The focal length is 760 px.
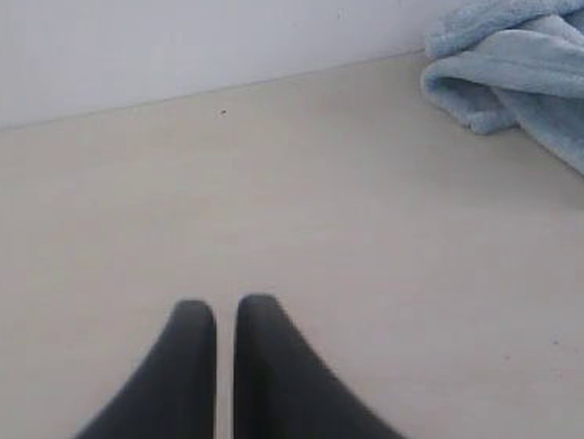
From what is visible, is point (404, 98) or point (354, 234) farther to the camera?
point (404, 98)

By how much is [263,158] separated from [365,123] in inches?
3.30

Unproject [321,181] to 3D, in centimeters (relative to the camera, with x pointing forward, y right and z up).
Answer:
(52.4, 2.0, 2.6)

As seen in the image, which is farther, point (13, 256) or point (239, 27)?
point (239, 27)

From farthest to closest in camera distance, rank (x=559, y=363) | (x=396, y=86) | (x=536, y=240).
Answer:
(x=396, y=86), (x=536, y=240), (x=559, y=363)

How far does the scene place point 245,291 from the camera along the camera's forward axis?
43.7cm

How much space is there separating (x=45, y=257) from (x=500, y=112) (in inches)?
12.96

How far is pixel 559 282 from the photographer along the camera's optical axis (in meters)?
0.409

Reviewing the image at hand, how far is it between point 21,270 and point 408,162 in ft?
0.877

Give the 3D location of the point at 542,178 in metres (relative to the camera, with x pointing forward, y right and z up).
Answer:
(0.490, 0.153, 0.026)

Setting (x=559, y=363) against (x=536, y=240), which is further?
(x=536, y=240)

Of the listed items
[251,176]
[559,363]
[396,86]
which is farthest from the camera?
[396,86]

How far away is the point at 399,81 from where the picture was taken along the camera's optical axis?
641 mm

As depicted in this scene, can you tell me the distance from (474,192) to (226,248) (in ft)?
0.516

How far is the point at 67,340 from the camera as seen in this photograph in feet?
1.385

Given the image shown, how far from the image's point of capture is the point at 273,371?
9.2cm

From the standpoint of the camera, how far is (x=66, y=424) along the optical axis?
371 mm

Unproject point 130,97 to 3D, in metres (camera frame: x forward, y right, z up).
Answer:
(0.662, -0.143, 0.108)

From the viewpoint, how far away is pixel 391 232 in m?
0.465

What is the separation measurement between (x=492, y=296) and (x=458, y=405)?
7.5 cm

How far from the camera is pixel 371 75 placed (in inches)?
25.87

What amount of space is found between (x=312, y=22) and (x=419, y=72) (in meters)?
0.099

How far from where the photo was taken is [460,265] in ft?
1.416
